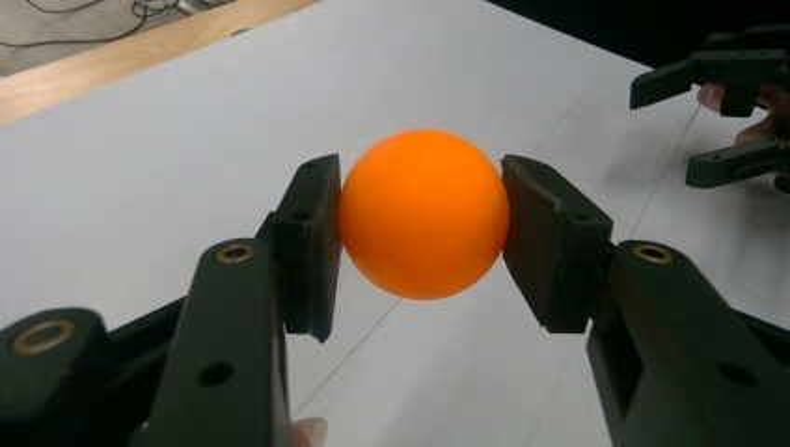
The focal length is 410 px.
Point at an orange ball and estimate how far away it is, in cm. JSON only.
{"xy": [423, 218], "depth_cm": 9.0}
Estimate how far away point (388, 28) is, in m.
0.443
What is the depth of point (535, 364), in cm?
21.6
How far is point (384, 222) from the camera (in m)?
0.092
